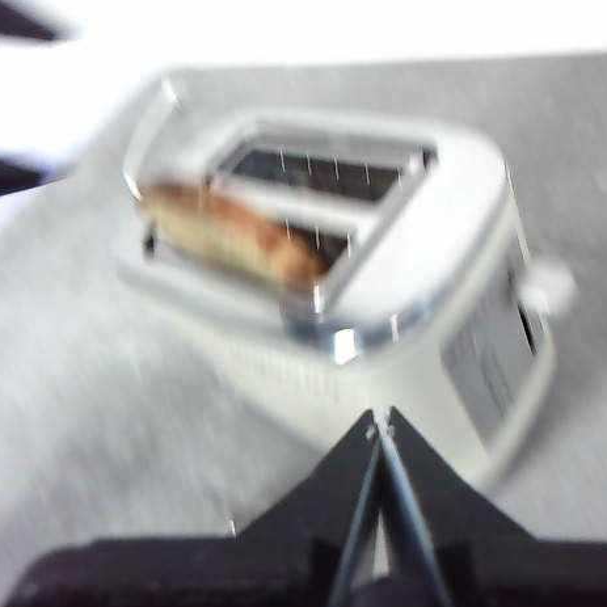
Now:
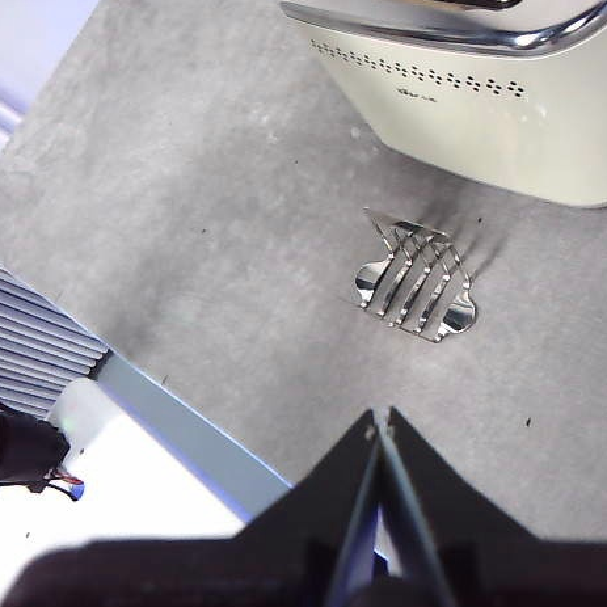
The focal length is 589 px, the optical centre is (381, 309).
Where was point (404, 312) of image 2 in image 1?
hidden
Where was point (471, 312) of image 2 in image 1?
hidden
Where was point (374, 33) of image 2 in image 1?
[216, 321]
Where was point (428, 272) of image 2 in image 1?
hidden
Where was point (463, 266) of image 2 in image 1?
hidden
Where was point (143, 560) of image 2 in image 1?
on the gripper
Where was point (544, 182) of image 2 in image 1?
hidden
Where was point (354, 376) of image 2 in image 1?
out of view
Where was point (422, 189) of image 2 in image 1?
[288, 445]
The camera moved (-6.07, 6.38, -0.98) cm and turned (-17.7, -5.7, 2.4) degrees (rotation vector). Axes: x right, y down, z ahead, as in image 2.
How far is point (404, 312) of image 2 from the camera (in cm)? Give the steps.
Same point in image 1: hidden, so can't triangulate
Depth: about 47.1 cm
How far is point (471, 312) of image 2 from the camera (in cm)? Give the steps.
Same point in image 1: hidden, so can't triangulate
Depth: about 44.6 cm
